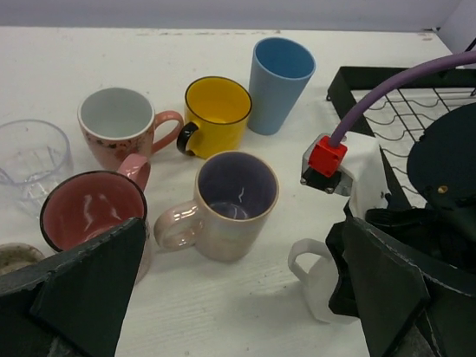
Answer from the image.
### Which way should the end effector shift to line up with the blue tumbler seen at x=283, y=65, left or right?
right

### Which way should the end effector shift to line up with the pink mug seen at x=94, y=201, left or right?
left

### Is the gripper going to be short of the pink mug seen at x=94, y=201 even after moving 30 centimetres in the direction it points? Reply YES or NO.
NO

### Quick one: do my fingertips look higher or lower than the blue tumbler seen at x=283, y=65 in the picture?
lower

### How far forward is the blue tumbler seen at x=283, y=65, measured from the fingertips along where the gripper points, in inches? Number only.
15.1

